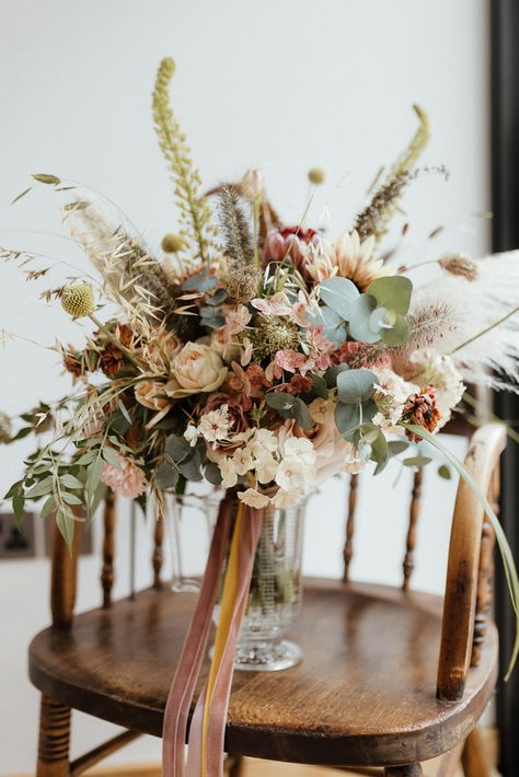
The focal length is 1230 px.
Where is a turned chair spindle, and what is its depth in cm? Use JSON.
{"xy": [108, 548], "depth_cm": 138.2}
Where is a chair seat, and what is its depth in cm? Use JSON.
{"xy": [289, 705], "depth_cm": 108.6}
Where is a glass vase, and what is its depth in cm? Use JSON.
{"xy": [274, 594], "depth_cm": 118.7}
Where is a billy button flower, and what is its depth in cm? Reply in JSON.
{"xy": [87, 308], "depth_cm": 101.7}
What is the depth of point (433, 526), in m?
1.715
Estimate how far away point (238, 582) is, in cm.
111.8
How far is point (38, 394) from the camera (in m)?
1.522
